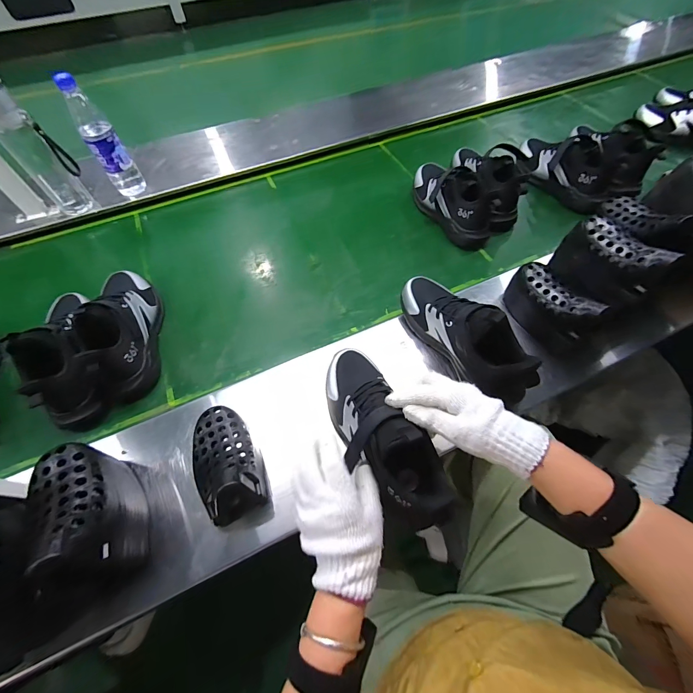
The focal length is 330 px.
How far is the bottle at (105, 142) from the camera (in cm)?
68.9
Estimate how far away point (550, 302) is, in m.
0.485
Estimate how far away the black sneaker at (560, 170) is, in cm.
75.8
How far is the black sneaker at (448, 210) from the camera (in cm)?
71.8
